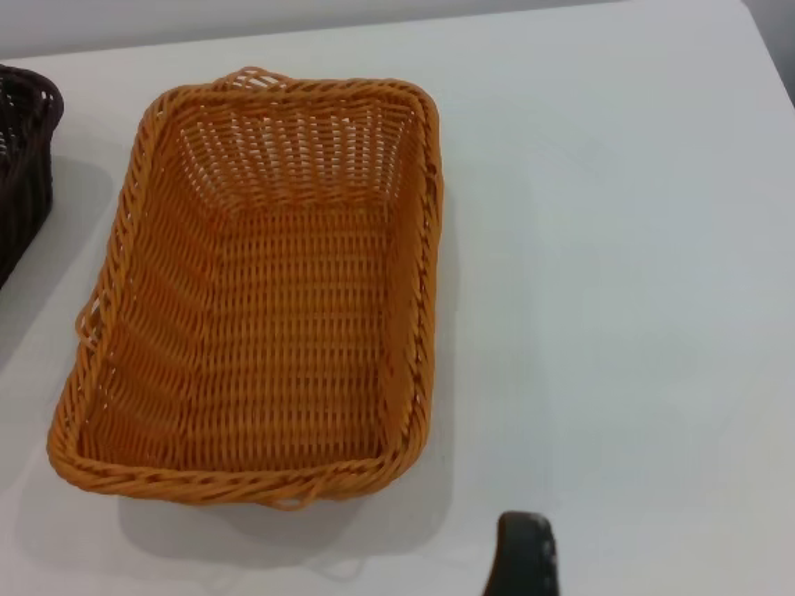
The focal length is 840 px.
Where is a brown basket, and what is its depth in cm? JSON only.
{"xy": [256, 292], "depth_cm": 57.7}
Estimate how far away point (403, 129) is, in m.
0.58
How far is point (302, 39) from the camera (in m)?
0.72
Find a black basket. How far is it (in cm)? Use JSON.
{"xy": [25, 152], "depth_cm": 57.4}
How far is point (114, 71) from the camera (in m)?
0.71
